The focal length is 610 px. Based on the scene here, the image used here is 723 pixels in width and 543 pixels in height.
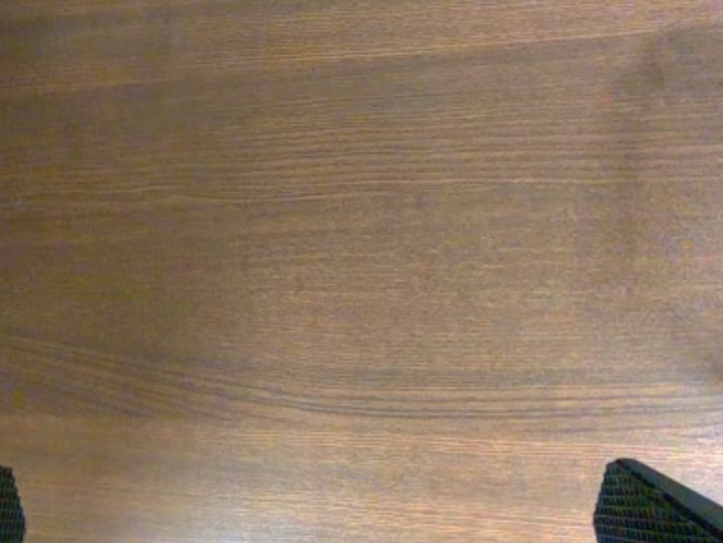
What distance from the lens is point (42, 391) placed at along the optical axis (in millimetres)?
494

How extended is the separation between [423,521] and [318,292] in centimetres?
18.1

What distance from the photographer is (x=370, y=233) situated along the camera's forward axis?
0.46 m

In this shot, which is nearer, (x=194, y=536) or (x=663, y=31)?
(x=663, y=31)

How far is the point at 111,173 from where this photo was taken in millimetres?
496

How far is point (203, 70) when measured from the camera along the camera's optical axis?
0.49 meters

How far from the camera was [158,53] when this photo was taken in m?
0.50

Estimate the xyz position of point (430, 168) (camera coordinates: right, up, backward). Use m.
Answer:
(0.050, 0.075, -0.452)

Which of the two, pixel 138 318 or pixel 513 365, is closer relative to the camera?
pixel 513 365

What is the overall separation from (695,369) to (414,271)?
0.636 ft

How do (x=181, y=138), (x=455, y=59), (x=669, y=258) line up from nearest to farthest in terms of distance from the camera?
(x=669, y=258), (x=455, y=59), (x=181, y=138)

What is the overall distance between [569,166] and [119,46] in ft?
1.23

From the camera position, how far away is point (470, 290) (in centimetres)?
44.0

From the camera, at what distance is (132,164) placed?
1.621 feet

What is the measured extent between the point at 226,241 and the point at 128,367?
13.1 centimetres

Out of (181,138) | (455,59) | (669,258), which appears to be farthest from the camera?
(181,138)

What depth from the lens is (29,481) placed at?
490 millimetres

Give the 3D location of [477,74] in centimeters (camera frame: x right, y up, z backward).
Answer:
(8.3, 14.3, -45.1)

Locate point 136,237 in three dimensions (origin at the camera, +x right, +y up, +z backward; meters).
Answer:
(-0.185, 0.028, -0.488)

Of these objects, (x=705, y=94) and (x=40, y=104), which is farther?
(x=40, y=104)

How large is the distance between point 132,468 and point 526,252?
0.35 metres

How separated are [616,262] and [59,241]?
0.44m

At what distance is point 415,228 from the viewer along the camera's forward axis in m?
0.45
